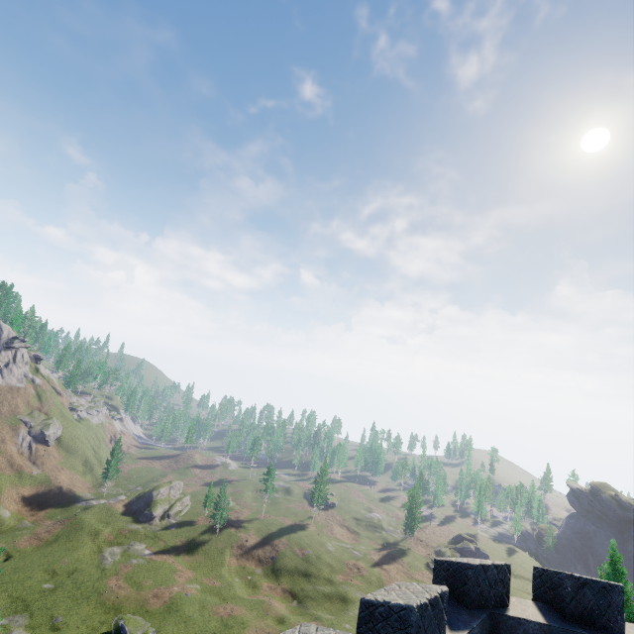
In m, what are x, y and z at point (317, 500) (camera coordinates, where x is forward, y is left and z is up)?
(79.88, -0.12, -46.30)

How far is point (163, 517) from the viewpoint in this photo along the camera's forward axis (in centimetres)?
6725

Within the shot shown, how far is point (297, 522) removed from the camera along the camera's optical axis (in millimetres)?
77688

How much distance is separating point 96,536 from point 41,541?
7899mm

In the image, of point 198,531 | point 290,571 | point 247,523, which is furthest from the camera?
point 247,523

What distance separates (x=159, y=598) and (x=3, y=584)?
20086mm

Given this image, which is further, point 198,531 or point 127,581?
point 198,531

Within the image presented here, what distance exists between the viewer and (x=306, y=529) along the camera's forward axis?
75.2 meters

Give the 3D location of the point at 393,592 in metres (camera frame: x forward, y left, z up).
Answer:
(6.63, -1.61, -5.77)

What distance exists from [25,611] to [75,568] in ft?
32.1

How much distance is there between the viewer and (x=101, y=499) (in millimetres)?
70188

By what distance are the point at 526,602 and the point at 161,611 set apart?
177ft

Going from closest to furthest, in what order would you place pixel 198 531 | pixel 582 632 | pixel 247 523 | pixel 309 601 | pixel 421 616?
pixel 421 616 < pixel 582 632 < pixel 309 601 < pixel 198 531 < pixel 247 523

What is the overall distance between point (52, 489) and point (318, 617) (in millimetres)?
59548

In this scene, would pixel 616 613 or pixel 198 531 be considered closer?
pixel 616 613

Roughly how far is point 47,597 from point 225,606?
75.8 ft

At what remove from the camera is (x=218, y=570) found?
5716cm

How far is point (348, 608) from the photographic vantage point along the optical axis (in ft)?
165

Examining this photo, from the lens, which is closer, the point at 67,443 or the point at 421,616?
the point at 421,616

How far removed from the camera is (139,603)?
43.6 m

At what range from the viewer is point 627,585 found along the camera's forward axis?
19.1 m

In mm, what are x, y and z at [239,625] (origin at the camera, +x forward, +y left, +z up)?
(42438, 10410, -41310)

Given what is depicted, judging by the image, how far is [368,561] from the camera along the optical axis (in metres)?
65.9
